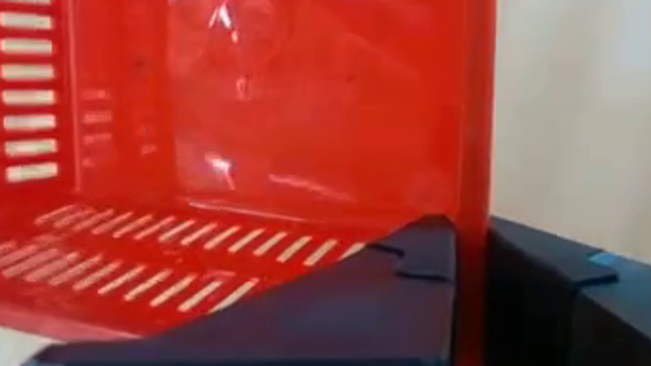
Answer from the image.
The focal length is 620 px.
How far into the scene is the surface at <41, 215>, counting from the camera? Roughly is fine.

21 cm

What's the distance from my viewpoint to the surface at <276, 20>? Roughly is fine.

19 cm

How far off is the surface at <207, 54> from whoever took this picture? Roughly is fine.

20 cm

Which is closer: the surface at <69, 60>, the surface at <556, 204>?

the surface at <69, 60>

In this picture, how far from the camera is the surface at <314, 27>? Roughly is fine.

18 cm

Can you estimate how far the surface at <542, 66> is from the surface at <207, 54>? Roughly is fine.

21 cm

How far would I have to move to get from the surface at <276, 20> to the surface at <556, 204> in a straight line? Roughly is fine.

20 cm

Tell me how far into the scene the surface at <542, 66> sits, measured from the camera. Roughly is fine.

33 cm

